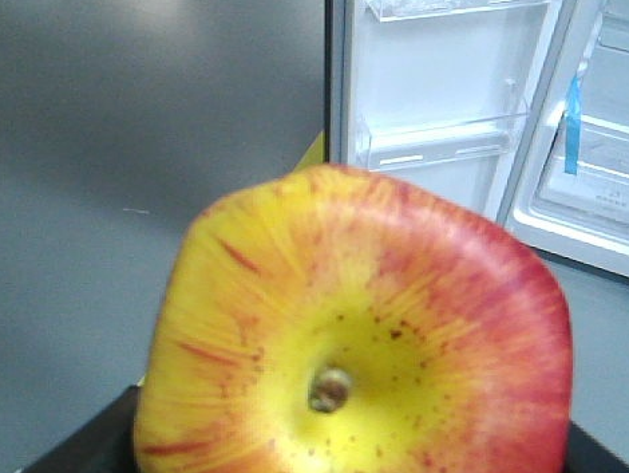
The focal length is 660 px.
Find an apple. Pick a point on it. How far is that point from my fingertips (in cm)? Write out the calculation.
Where the fingertips would meet: pixel (335, 434), depth ≈ 12.0 cm
Apple: pixel (353, 418), depth ≈ 9.8 cm
Ahead = object depth - fingertip depth = 9.8 - 12.0 = -2.2 cm
Right of the fingertips ≈ 0.3 cm
Down from the fingertips ≈ -0.8 cm
Distance = sqrt(ahead^2 + right^2 + down^2) = sqrt((-2.2)^2 + 0.3^2 + (-0.8)^2) = 2.4 cm
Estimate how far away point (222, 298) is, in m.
0.096
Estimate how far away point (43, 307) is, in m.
1.418
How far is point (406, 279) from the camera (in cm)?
9.7
